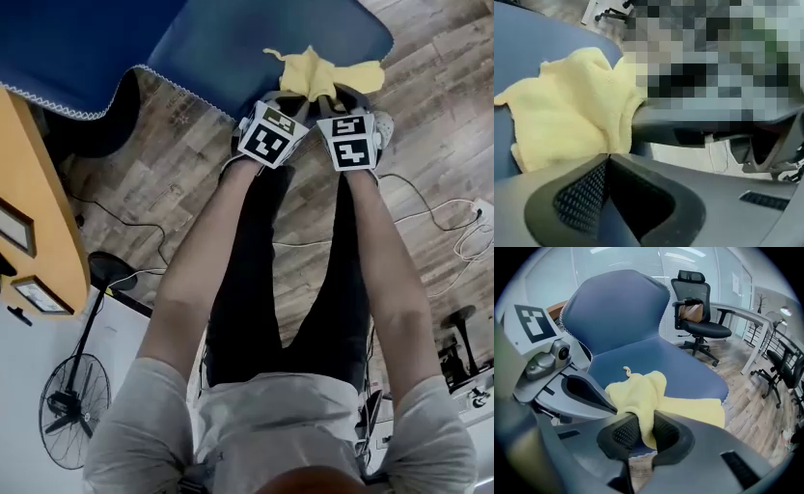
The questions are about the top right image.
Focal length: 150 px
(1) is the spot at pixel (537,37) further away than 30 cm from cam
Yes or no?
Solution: no
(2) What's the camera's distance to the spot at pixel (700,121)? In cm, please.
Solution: 9 cm
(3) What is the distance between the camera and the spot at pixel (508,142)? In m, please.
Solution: 0.08 m
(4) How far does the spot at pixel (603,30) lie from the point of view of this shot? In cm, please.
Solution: 111 cm
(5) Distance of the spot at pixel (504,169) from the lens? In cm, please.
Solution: 7 cm
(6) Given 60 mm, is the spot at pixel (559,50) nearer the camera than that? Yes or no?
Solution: no
